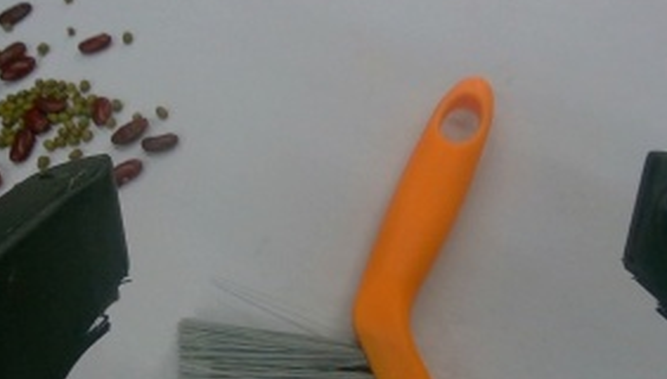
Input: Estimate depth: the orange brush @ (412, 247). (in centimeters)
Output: 18.6 cm.
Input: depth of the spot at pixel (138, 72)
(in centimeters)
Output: 24.0 cm.
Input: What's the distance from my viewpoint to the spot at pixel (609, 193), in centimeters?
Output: 20.3 cm.
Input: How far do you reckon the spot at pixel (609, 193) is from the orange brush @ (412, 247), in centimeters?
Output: 8.6 cm.
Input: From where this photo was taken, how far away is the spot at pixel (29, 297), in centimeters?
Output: 6.5 cm.
